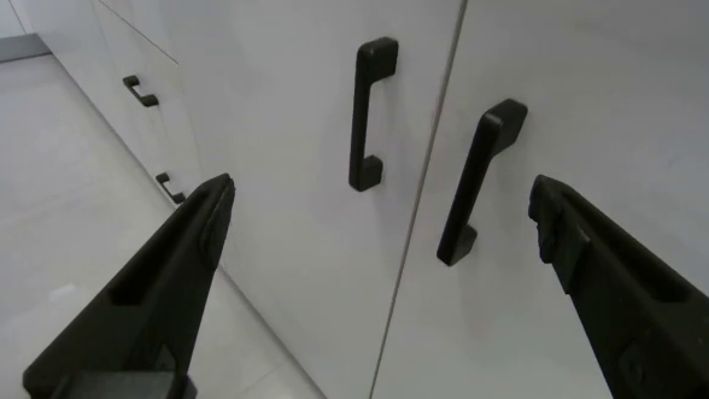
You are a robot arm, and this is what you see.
1. Which is nearer in depth, the spot at pixel (378, 317) or the spot at pixel (46, 58)?
The spot at pixel (378, 317)
2. Next, the distance between the spot at pixel (70, 117) and the spot at pixel (543, 191). Write numbers in words.
One hundred fifty-two centimetres
3. What's the distance to the spot at pixel (543, 191) from the camera position? Write numbers in words.
Eleven centimetres
4. Now find how far the spot at pixel (46, 58) is from the spot at pixel (52, 317). Write numbers in words.
One hundred twenty-two centimetres
5. Depth of the spot at pixel (70, 117) from the viewer? Write numbers in words.
One hundred twenty-five centimetres
6. What depth does the camera see the spot at pixel (242, 389) at? Write numbers in words.
Seventy-two centimetres
7. Of the spot at pixel (329, 304) and the spot at pixel (52, 317), which lies nearer to the camera?
The spot at pixel (329, 304)
